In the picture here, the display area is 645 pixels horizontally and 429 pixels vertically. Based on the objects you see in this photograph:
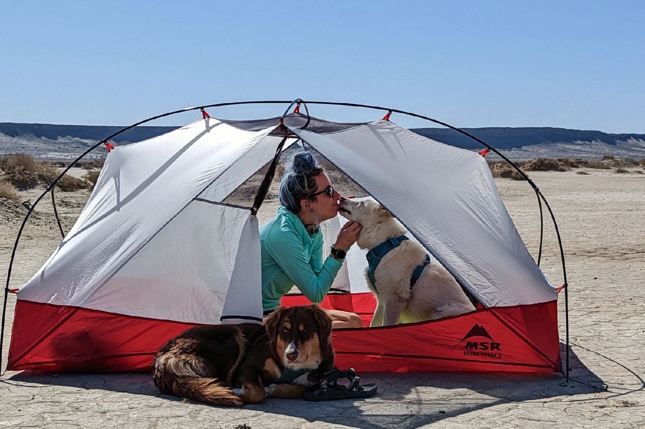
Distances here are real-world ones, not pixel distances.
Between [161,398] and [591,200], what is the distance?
62.8 ft

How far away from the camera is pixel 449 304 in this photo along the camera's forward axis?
5.18 metres

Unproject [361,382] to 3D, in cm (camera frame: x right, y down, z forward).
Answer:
(26, 112, 469)

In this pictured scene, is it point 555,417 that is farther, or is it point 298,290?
point 298,290

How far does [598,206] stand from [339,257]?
52.4 ft

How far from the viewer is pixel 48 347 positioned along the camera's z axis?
489cm

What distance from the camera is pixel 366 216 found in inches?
217

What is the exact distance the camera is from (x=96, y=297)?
5.52 metres

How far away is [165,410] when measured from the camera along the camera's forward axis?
4.01 meters

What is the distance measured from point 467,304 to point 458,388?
0.82 metres

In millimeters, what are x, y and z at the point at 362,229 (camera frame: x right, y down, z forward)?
(310, 117, 5512)

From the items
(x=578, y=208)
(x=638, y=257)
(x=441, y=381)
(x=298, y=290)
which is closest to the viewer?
(x=441, y=381)

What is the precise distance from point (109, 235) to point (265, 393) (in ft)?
5.32

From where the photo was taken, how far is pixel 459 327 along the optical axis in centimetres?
495

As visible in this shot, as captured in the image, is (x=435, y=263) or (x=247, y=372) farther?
(x=435, y=263)

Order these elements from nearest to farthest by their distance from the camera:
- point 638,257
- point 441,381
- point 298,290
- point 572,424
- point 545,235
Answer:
1. point 572,424
2. point 441,381
3. point 298,290
4. point 638,257
5. point 545,235

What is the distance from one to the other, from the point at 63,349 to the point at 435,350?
2596mm

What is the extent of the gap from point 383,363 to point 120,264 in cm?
193

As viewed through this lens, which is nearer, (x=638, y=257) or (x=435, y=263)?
(x=435, y=263)

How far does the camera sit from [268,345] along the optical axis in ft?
14.1

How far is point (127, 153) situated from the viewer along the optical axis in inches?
225

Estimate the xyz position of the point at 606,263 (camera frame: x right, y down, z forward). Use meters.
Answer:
(3.84, 0.66, 9.58)

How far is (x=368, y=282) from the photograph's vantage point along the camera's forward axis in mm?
5680
